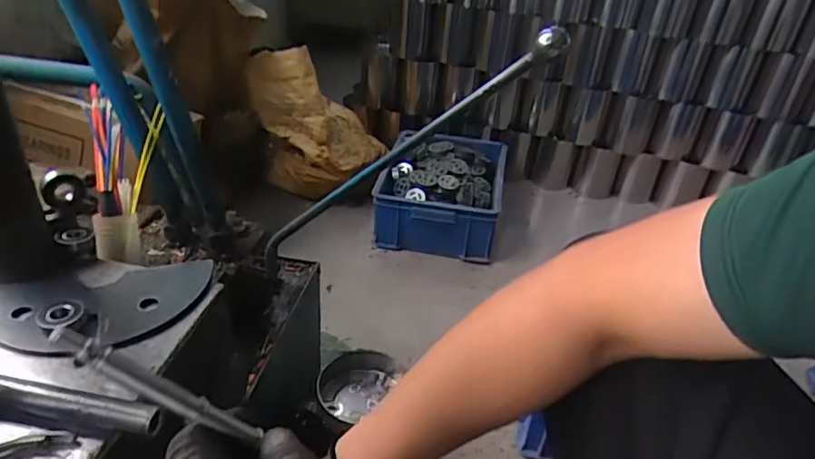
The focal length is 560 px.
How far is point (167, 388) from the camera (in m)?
0.267
